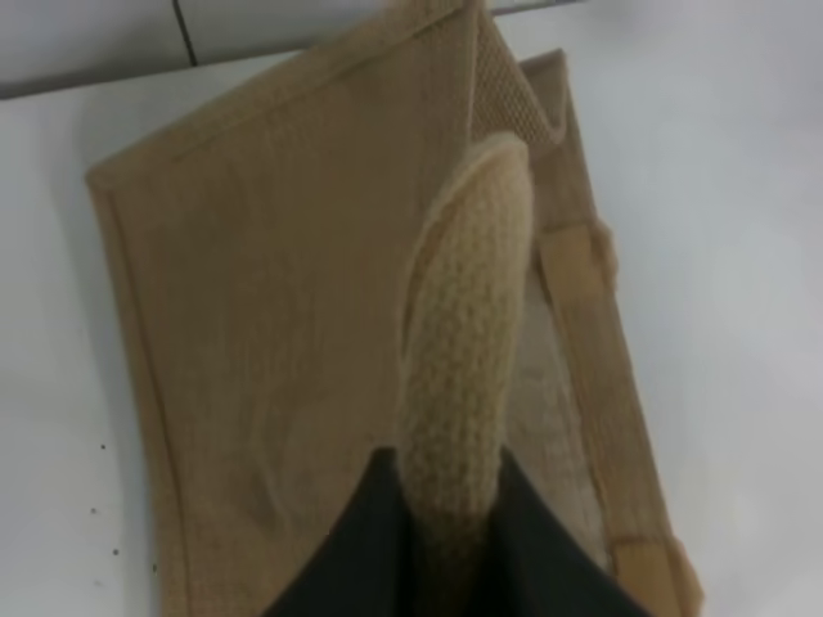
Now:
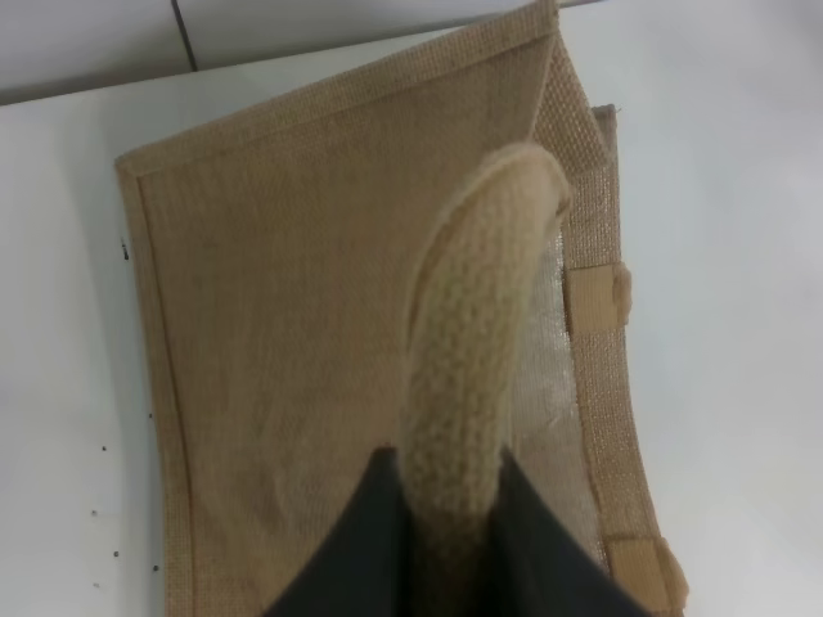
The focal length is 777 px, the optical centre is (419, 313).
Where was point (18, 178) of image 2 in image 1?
[9, 176]
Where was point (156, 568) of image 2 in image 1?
[154, 568]
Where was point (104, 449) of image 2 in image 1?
[103, 447]
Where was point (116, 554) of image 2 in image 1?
[116, 552]
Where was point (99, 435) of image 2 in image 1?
[96, 433]
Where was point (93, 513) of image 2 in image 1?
[92, 511]
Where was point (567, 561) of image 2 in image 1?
on the gripper
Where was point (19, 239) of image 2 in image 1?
[11, 238]
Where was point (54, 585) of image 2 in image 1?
[54, 585]
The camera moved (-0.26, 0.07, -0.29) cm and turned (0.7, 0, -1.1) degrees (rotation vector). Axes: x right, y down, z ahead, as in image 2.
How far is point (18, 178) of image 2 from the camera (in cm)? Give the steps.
In image 1: (9, 176)
Lens distortion: small
With the camera's turn undone = (9, 176) rotated by (-0.7, 0, 1.1) degrees = (12, 178)
Shift in x = 12 - 18 = -6 px, too small to triangulate
Depth ≈ 47.7 cm
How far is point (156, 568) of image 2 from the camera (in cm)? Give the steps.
In image 1: (154, 568)
Lens distortion: small
With the camera's turn undone = (154, 568) rotated by (-0.7, 0, 1.1) degrees = (148, 573)
Shift in x = 148 - 156 = -8 px, too small to triangulate
Depth ≈ 45.2 cm
